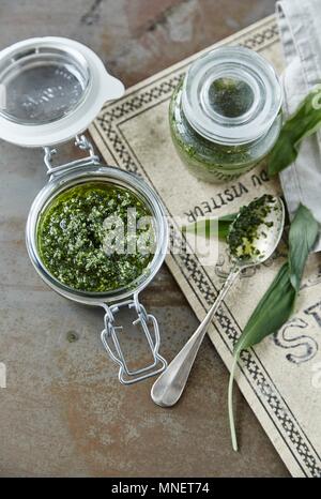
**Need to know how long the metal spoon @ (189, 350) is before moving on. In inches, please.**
roughly 5.7 in

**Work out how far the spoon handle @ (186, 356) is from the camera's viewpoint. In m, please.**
roughly 0.628 m

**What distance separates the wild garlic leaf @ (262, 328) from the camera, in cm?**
roughly 62.7 cm

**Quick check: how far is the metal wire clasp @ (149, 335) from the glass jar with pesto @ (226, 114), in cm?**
roughly 14.0 cm

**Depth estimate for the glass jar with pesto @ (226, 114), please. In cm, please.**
roughly 60.8 cm

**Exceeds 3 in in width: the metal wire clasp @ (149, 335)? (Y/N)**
N

